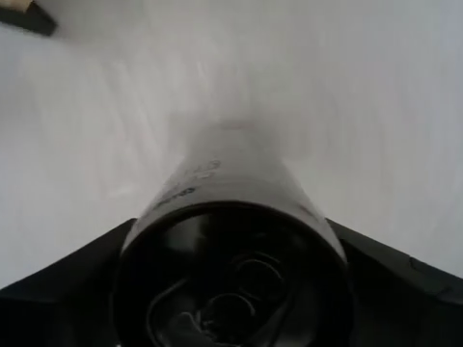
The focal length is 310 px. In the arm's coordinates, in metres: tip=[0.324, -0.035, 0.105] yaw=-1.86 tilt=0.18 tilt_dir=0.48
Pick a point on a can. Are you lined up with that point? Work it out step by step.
Can: pixel (232, 279)
Where the gripper would land: (224, 230)
Error right in the picture ≈ 0.003 m
Error up in the picture ≈ 0.003 m
Picture right, in the arm's axes = (cos(yaw), sin(yaw)) = (cos(-1.86), sin(-1.86)) = (-0.285, -0.958)
Picture up, in the arm's axes = (-sin(yaw), cos(yaw)) = (0.958, -0.285)
Move = error right · picture right + error up · picture up = 0.003 · (-0.285, -0.958) + 0.003 · (0.958, -0.285) = (0.002, -0.004) m
New position = tip + move = (0.324, -0.035) + (0.002, -0.004) = (0.326, -0.039) m
Distance to move = √(0.002² + (-0.004)²) = 0.004 m
Lined up (within 0.02 m)? 0.004 < 0.02, so yes
